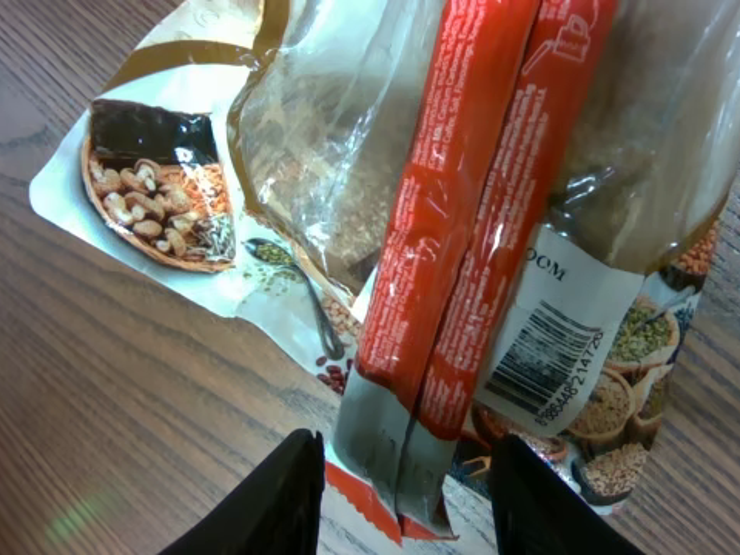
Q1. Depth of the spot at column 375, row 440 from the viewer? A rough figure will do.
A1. 0.09 meters

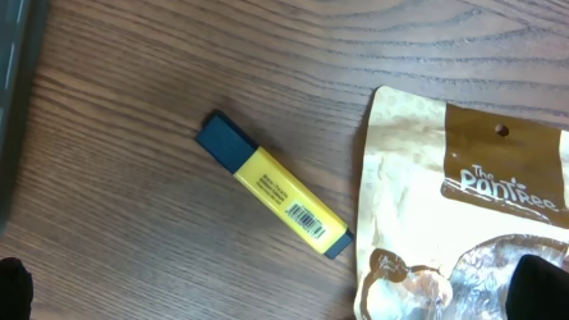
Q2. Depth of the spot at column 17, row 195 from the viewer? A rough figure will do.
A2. 0.27 meters

